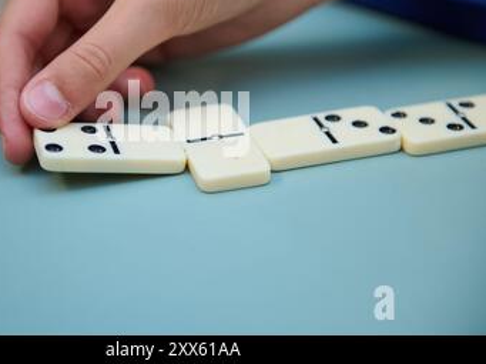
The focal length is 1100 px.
Estimate the actual length of the white domino located at (x=110, y=149). Round it. Answer in a sentence. It comes to about 5 cm.
What's the distance from my viewpoint to the white domino located at (x=110, y=149)? Round it. Tell me briefly. Close to 34 cm.
